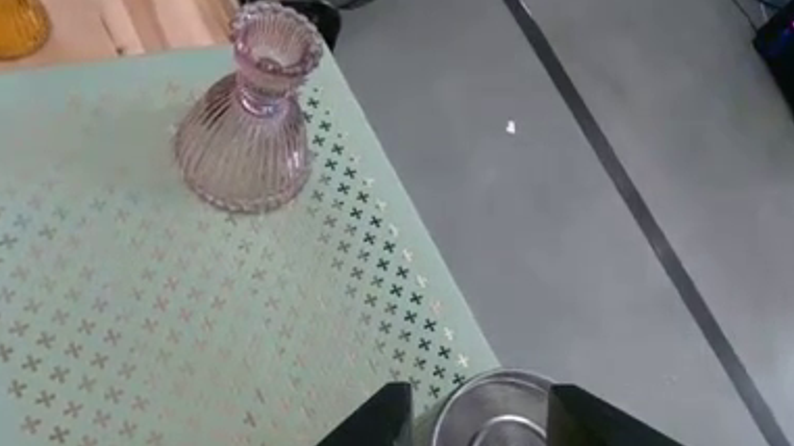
### Estimate how far from the lens the pale green perforated stand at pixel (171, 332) is. Give it in cm. Number only.
30.1

### quick check: the pale green perforated stand left or right of the tool tip
left

